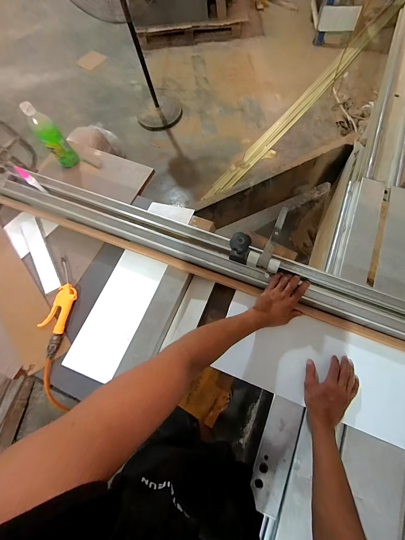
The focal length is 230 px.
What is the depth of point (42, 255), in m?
0.712
